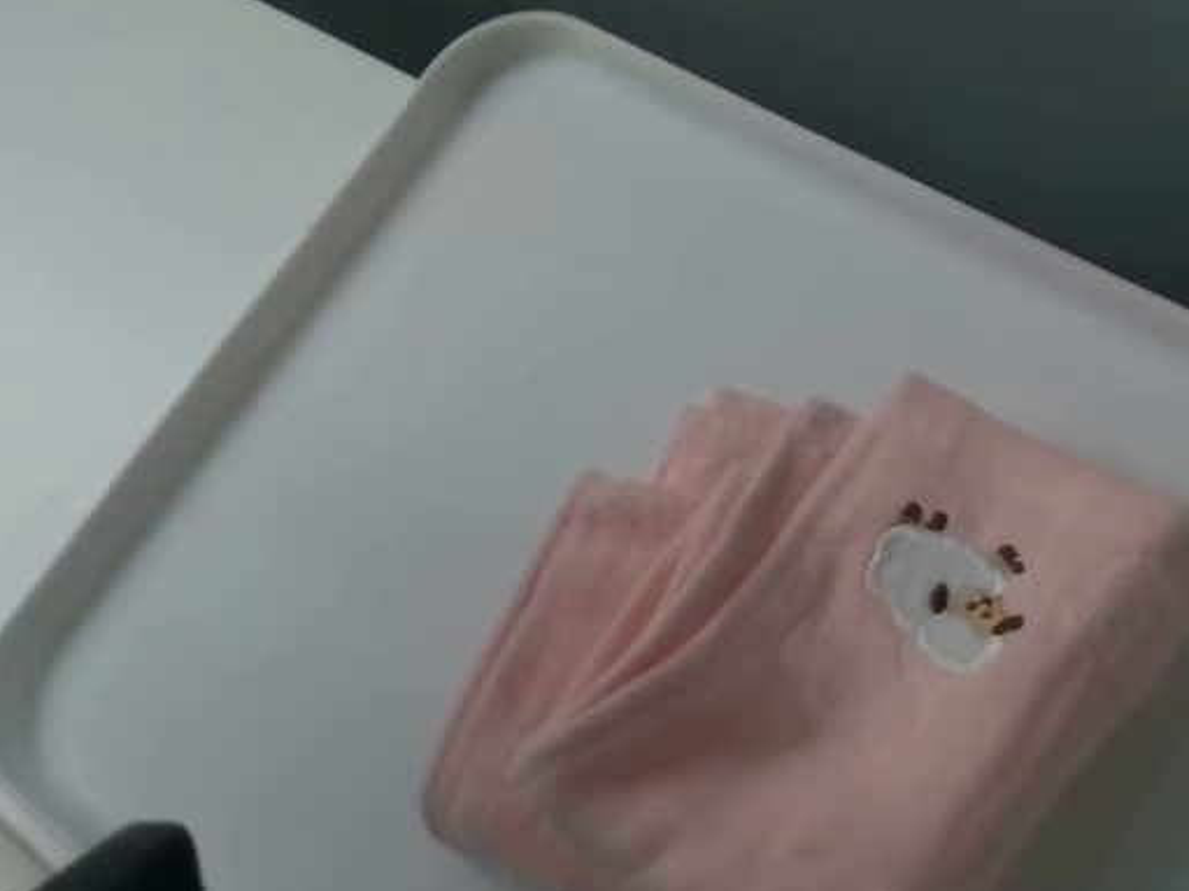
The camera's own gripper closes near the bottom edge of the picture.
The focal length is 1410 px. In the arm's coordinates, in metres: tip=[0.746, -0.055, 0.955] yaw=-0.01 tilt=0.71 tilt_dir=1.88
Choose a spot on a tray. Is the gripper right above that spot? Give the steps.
Tray: at (382, 359)
Going straight down, the gripper lands at: (933, 880)
Offset right in the picture: about -0.164 m
Offset up in the picture: about 0.155 m
Picture right, in the arm's axes = (cos(yaw), sin(yaw)) = (cos(-0.01), sin(-0.01)) = (1.000, -0.010)
Picture up, in the arm's axes = (-sin(yaw), cos(yaw)) = (0.010, 1.000)
Move = offset right * picture right + offset up * picture up = -0.164 * (1.000, -0.010) + 0.155 * (0.010, 1.000) = (-0.162, 0.157) m
Target = tip + move = (0.746, -0.055) + (-0.162, 0.157) = (0.584, 0.102) m
Length of the move = sqrt((-0.162)^2 + 0.157^2) = 0.226 m
Lined up (within 0.02 m)? 0.226 >= 0.02, so no
